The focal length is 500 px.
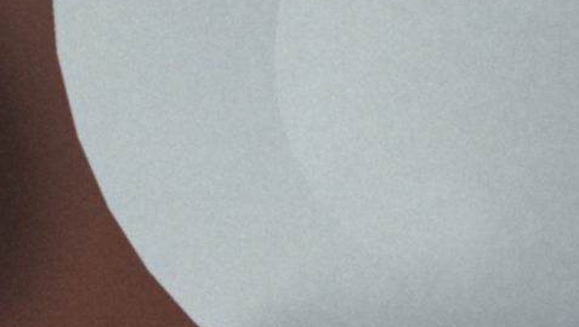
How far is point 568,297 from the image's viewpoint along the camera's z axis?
0.501 feet

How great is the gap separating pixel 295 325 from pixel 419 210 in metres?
0.055

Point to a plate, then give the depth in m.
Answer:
[486,141], 0.143 m

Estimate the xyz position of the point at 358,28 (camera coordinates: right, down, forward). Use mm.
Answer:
(20, -37, 140)

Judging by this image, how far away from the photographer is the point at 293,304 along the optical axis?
160 mm

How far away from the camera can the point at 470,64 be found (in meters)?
0.138

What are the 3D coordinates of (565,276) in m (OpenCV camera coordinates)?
(0.092, 0.038, 0.152)

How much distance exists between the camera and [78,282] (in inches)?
7.23

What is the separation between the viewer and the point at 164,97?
0.145m

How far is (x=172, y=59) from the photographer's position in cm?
14.3

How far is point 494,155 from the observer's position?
14.4cm

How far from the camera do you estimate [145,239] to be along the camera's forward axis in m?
0.155
